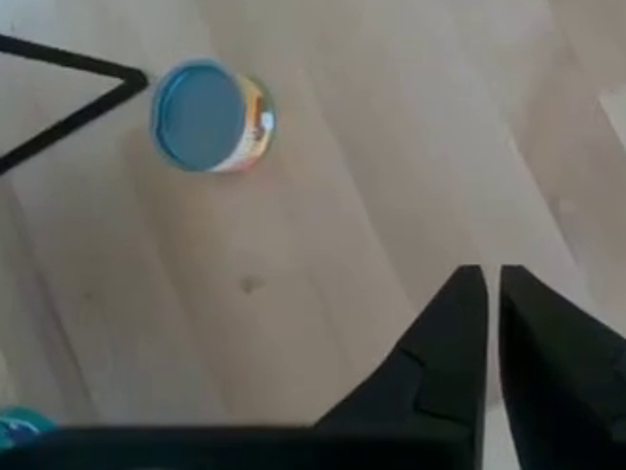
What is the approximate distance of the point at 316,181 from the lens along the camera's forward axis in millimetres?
372

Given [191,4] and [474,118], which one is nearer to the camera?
[474,118]

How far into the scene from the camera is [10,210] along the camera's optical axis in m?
0.48

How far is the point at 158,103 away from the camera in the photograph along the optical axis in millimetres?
375

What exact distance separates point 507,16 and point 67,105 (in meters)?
0.31

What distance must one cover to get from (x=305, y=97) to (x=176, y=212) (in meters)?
0.12

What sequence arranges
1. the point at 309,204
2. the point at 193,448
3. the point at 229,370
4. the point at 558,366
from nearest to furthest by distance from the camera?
the point at 193,448, the point at 558,366, the point at 309,204, the point at 229,370

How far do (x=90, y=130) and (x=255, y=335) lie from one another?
18.3 centimetres

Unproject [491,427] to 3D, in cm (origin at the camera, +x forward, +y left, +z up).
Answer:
(33.3, -9.8, -10.6)

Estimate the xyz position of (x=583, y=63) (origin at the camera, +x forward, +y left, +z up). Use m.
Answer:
(0.298, -0.140, 0.089)

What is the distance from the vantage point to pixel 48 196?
1.530 ft

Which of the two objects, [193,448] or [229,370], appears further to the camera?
[229,370]

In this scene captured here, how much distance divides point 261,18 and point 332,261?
0.510ft

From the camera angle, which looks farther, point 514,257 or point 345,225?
point 345,225

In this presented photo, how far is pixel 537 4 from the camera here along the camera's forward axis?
1.007 ft

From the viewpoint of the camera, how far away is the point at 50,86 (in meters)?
0.46

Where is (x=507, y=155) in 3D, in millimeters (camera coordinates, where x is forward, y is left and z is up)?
(320, -105, 43)

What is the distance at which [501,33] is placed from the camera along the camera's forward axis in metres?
0.32

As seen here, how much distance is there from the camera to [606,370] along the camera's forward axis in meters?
0.06

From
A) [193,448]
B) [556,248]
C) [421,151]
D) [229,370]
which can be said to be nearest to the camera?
[193,448]

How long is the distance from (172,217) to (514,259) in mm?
222

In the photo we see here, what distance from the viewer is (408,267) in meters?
0.35

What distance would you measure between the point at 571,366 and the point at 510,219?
268 mm
